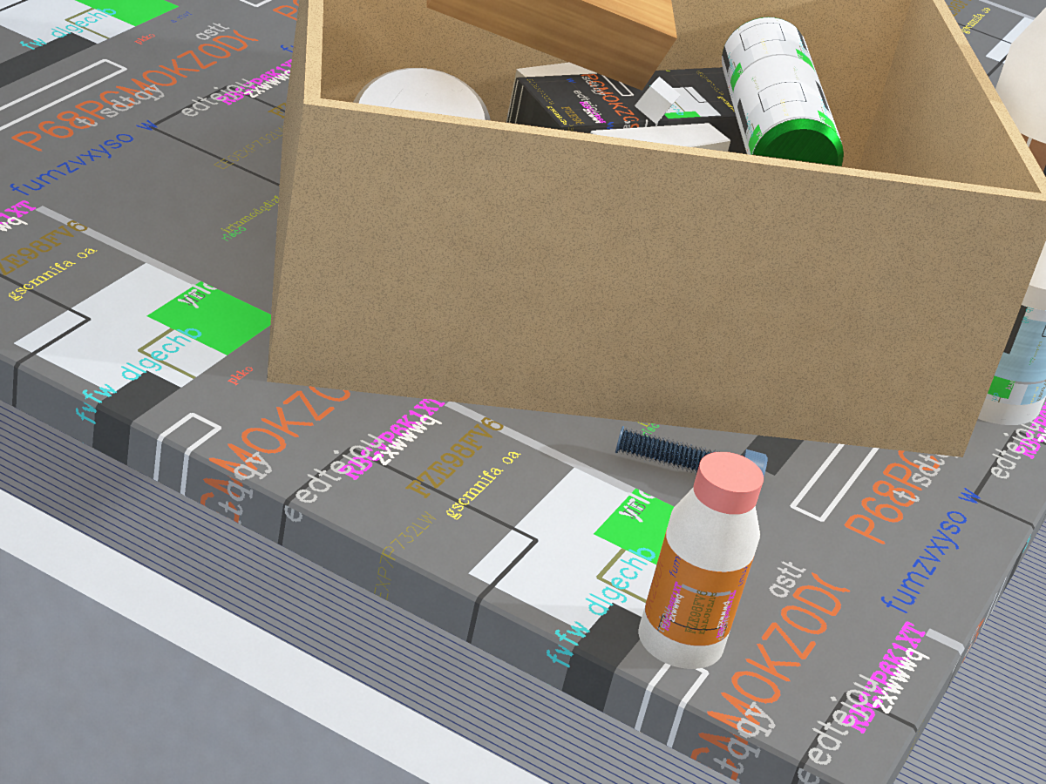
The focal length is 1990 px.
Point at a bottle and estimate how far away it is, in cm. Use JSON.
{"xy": [703, 564], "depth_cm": 91.9}
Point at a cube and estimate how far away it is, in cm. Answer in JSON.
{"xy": [657, 100], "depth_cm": 118.7}
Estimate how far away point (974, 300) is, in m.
1.085
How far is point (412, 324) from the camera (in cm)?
107.0
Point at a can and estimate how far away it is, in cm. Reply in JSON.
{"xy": [779, 94], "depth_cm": 114.9}
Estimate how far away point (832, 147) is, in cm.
113.2
